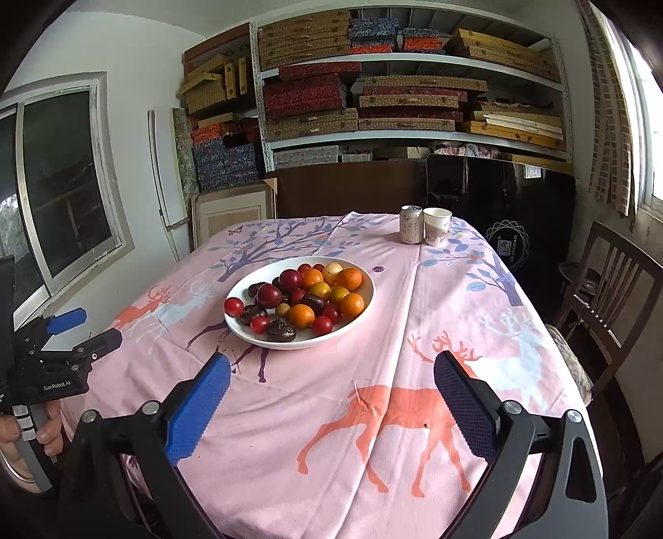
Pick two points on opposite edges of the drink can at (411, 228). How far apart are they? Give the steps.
Actual span ≈ 9.7 cm
Opposite edges: (411, 205), (411, 244)
Span in pixels = 244 - 205 = 39 px
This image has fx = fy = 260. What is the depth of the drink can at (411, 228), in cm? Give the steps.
Depth = focal length * actual span / span in pixels = 260 * 9.7 / 39 = 64.7 cm
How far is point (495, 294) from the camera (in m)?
0.393
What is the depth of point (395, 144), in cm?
133.5
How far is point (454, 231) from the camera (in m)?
0.654
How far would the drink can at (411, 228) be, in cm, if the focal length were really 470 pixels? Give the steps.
Depth = focal length * actual span / span in pixels = 470 * 9.7 / 39 = 116.9 cm
